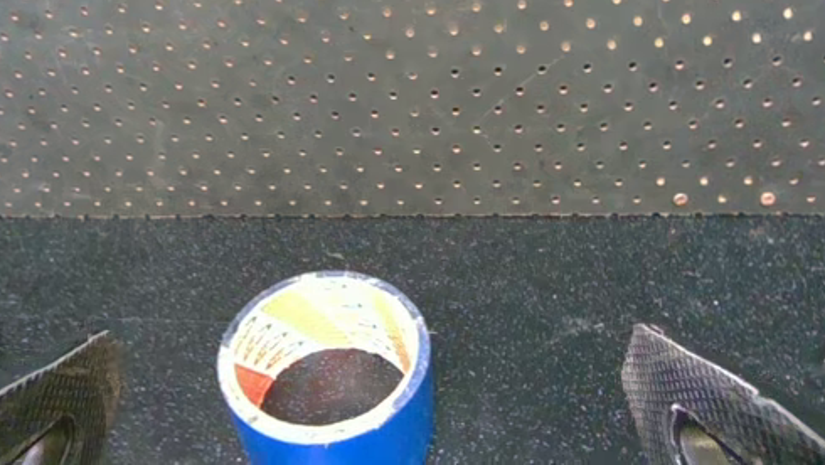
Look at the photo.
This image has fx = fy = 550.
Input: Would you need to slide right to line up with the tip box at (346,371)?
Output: I can't see the tip box here.
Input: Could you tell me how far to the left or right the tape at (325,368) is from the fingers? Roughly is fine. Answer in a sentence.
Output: I need to move sideways to line up with the tape at (325,368), and the move is 27 mm left.
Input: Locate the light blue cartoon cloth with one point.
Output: There isn't a light blue cartoon cloth in this view.
